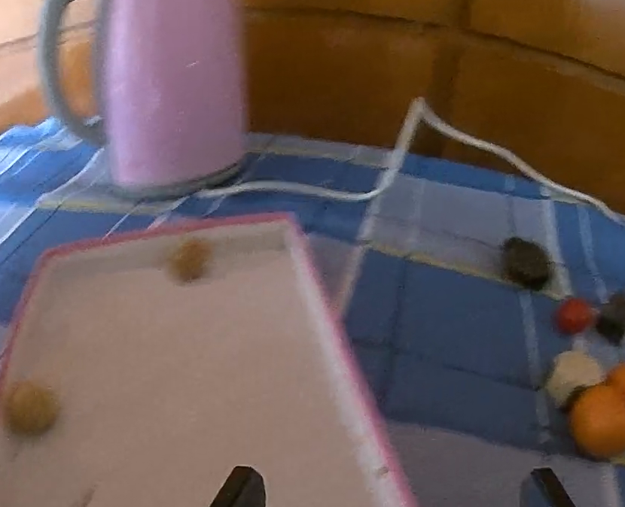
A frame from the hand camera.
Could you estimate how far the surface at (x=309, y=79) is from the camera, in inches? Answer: About 21.2 in
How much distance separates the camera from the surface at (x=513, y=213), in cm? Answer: About 43.7 cm
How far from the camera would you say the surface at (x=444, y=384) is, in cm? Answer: About 25.1 cm
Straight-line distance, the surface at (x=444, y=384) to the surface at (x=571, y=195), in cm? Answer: About 32.6 cm
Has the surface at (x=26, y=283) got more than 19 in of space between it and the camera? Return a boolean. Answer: False
